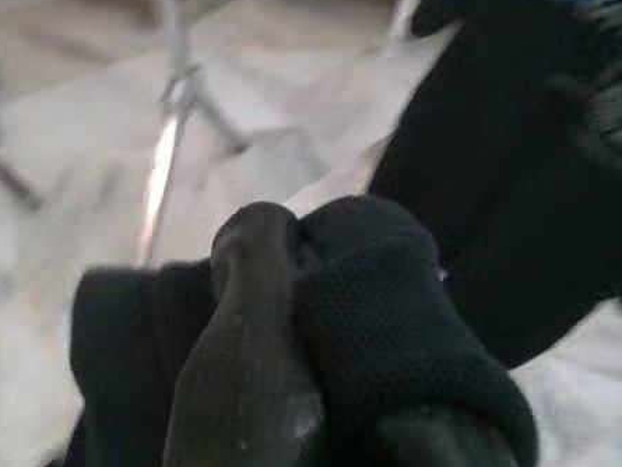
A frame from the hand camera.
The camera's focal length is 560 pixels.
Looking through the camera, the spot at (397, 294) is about 6.9 cm away.
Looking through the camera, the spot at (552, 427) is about 86.6 cm away.
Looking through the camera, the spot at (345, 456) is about 7.1 cm away.
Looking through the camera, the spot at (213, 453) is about 6.9 cm away.
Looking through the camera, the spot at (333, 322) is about 6.6 cm away.
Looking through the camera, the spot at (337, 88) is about 123.6 cm away.
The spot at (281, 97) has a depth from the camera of 118.6 cm.
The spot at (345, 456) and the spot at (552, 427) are 90.8 cm apart.
